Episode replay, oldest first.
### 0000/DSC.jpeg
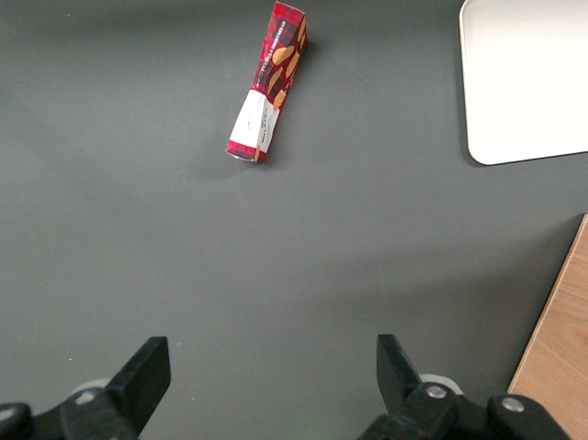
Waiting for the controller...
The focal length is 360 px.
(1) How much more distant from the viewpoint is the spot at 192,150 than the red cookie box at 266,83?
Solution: 11.0cm
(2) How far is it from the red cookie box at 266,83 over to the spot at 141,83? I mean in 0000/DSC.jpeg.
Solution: 23.9cm
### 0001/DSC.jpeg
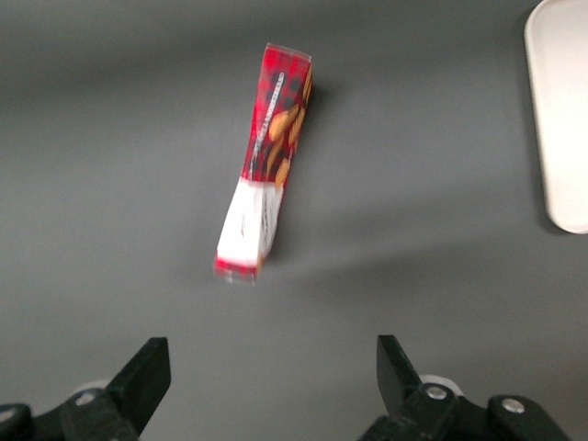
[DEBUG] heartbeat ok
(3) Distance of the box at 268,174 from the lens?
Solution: 34.0cm
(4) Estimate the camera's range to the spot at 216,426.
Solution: 46.7cm
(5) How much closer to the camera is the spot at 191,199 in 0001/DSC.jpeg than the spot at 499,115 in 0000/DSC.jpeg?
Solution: 14.6cm
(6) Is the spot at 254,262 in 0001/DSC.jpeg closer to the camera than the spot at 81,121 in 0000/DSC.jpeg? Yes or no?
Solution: Yes
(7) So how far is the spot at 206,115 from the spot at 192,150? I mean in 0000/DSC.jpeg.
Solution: 6.3cm
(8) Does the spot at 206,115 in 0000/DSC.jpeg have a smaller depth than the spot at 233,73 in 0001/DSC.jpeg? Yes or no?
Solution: No
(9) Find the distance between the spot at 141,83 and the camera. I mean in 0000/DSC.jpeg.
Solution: 58.3cm
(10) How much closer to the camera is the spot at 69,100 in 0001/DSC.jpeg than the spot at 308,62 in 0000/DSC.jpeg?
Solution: 16.1cm
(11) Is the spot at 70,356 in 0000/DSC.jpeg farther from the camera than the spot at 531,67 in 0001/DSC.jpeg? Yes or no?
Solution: Yes
